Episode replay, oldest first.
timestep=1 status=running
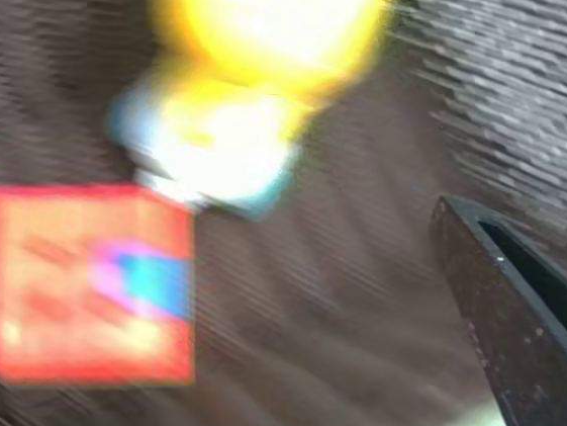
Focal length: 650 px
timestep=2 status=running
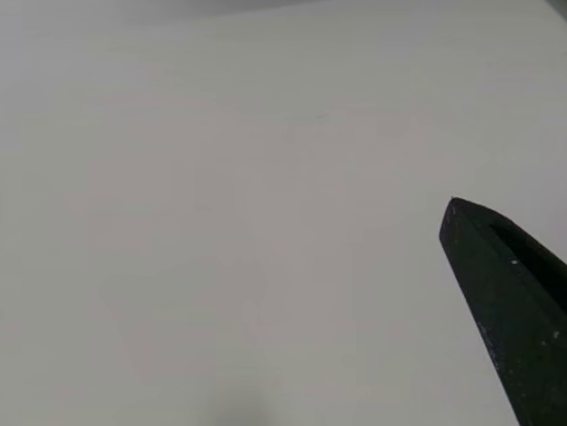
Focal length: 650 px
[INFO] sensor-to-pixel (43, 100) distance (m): 0.367
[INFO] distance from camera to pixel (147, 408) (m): 0.215
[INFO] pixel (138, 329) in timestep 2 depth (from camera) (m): 0.241
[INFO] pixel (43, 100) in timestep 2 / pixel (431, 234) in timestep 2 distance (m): 0.231
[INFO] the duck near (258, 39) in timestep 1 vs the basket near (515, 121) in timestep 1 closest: duck
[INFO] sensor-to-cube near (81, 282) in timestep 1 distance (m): 0.204
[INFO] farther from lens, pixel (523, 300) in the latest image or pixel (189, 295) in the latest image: pixel (189, 295) in the latest image
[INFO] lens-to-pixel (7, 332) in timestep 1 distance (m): 0.195
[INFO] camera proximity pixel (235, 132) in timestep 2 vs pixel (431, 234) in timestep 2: pixel (431, 234) in timestep 2
